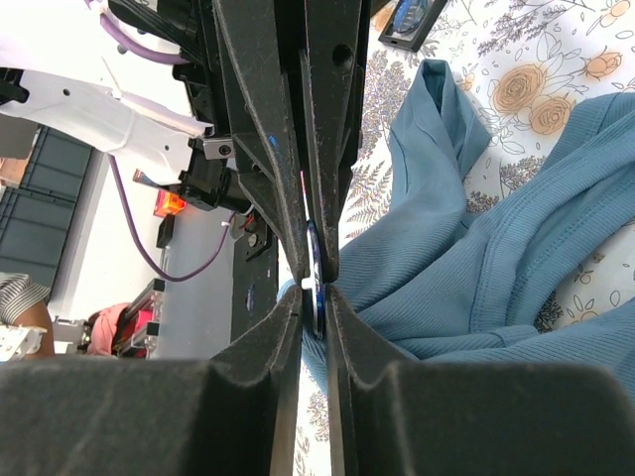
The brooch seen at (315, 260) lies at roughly 13.0 cm from the camera.
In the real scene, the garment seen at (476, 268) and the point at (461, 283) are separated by 1.5 cm, point to point.
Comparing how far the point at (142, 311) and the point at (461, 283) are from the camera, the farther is the point at (142, 311).
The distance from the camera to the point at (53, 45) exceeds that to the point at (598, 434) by 24.3 cm.
